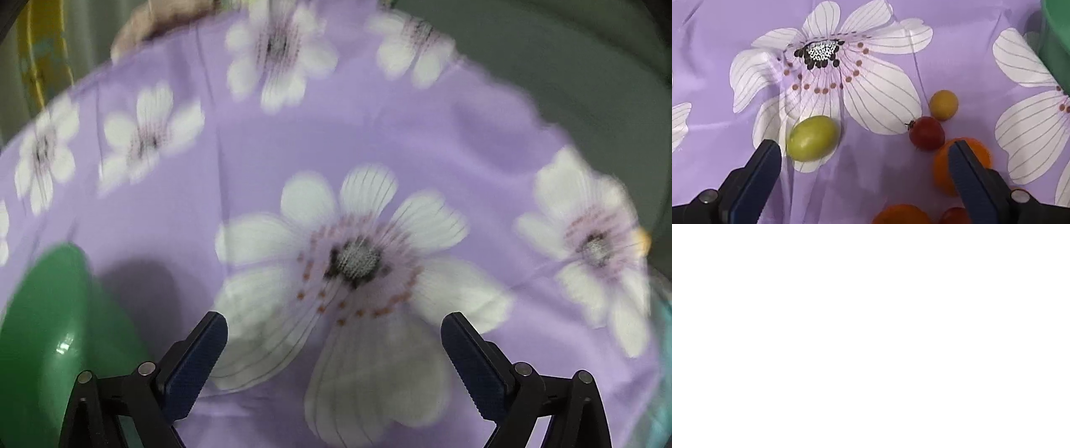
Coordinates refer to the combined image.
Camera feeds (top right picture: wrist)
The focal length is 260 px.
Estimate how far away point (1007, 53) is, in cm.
24.8
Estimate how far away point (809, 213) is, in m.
0.183
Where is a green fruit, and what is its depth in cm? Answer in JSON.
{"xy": [813, 137], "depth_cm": 20.4}
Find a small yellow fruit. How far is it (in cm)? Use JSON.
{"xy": [944, 105], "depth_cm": 22.4}
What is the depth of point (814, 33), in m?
0.325
